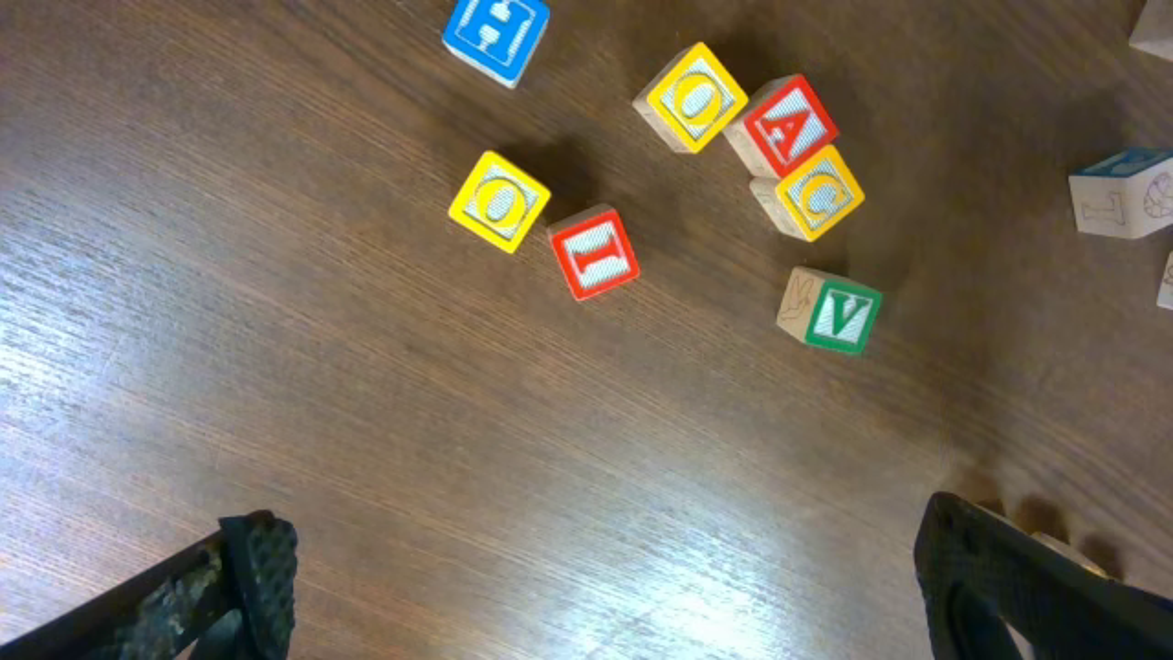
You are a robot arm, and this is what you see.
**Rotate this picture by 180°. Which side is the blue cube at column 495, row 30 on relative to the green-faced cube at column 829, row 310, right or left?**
right

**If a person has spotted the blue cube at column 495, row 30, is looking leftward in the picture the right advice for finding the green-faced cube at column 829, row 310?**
no

